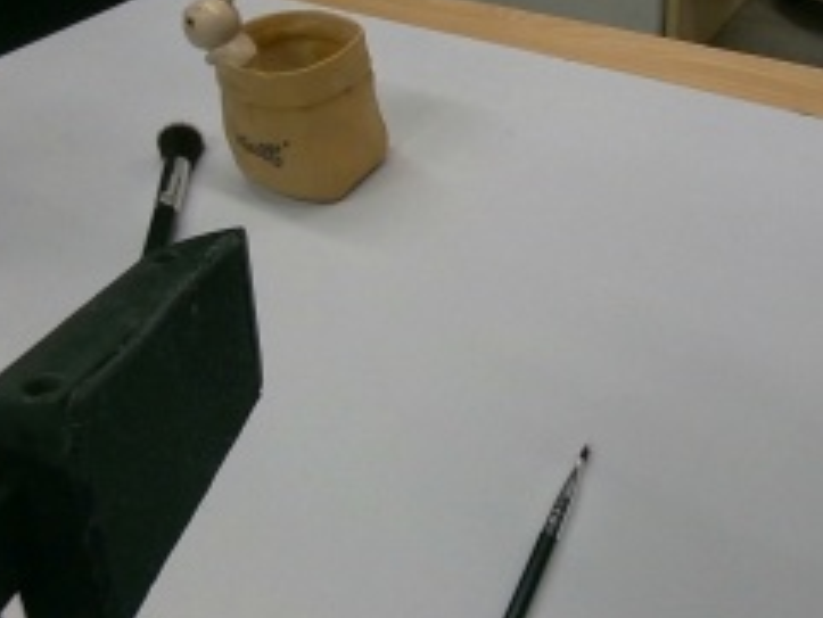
Input: will need to grip the tan pot, how wide is it
(in cm) Number only.
Output: 7.5
